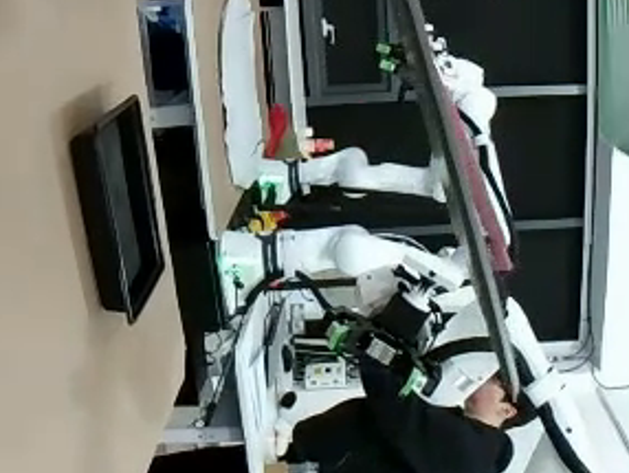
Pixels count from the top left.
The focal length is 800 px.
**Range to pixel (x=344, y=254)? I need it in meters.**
It's 2.01 m away.

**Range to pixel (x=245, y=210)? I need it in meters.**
It's 2.32 m away.

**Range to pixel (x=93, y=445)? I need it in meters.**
It's 0.66 m away.

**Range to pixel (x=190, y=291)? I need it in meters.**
It's 1.95 m away.

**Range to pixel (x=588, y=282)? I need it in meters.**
It's 5.15 m away.

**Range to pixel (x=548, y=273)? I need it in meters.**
It's 5.20 m away.

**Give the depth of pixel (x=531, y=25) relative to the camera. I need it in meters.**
Somewhere near 4.63 m.

